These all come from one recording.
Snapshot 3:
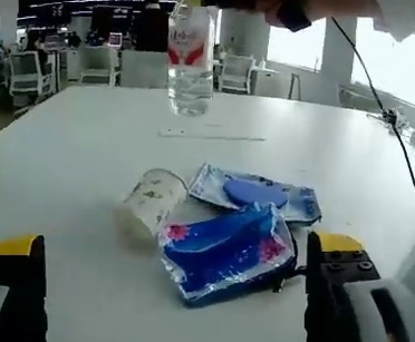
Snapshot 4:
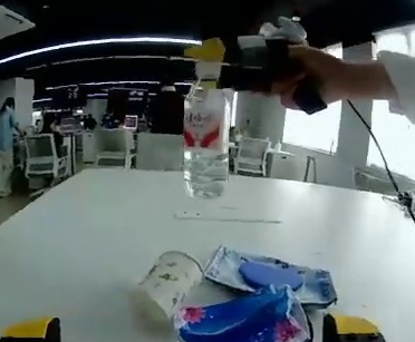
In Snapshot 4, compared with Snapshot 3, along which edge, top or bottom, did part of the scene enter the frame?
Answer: Top.
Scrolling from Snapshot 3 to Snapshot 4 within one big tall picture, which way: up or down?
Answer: Up.
